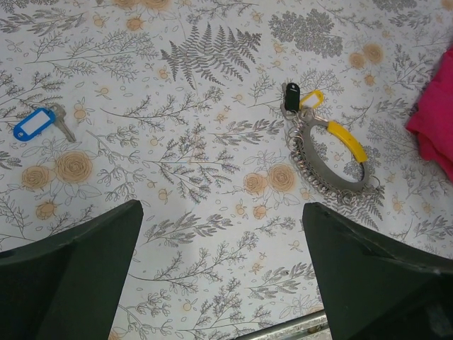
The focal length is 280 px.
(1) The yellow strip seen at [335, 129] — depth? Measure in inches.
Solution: 16.2
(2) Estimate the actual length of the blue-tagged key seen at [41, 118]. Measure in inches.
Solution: 1.9
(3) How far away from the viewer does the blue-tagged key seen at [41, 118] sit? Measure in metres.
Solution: 0.317
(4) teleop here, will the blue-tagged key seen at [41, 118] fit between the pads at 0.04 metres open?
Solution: Yes
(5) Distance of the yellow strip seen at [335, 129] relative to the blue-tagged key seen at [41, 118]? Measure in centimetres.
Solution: 39.1
